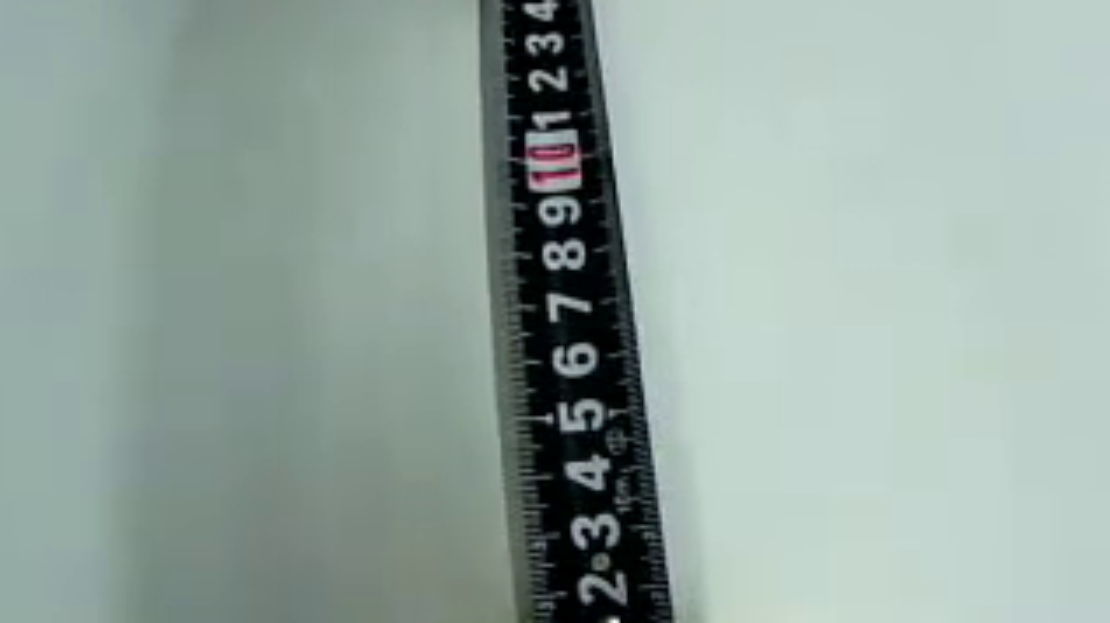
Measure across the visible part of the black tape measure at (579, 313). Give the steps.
Real span ≈ 2.4 cm
Edges: (499, 324), (631, 307)
Span in pixels = sqrt((631 - 499)^2 + (324 - 307)^2) = 133 px
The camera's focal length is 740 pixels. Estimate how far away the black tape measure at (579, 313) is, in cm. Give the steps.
Distance from the camera = focal length * real span / span in pixels = 740 * 2.4 / 133 = 13.4 cm
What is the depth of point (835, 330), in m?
0.143
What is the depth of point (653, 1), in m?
0.168
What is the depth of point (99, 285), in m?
0.146
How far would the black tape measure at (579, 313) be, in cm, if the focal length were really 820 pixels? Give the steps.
Distance from the camera = focal length * real span / span in pixels = 820 * 2.4 / 133 = 14.8 cm
